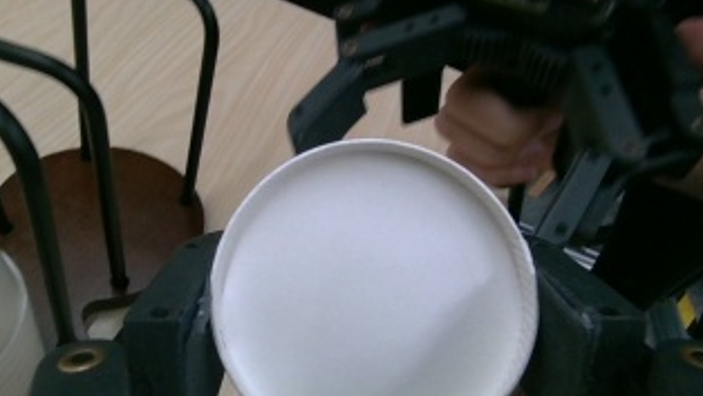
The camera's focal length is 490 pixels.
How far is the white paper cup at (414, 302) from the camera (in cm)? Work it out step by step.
True size ≈ 5.3 cm
Endpoints: (213, 302), (536, 302)
Apparent size = 536 − 213 = 323 px
Distance = focal length × true size ÷ apparent size = 490 × 5.3 ÷ 323 = 8.0 cm
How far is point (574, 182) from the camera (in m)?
0.13
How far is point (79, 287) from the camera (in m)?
0.23
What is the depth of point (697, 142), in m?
0.14
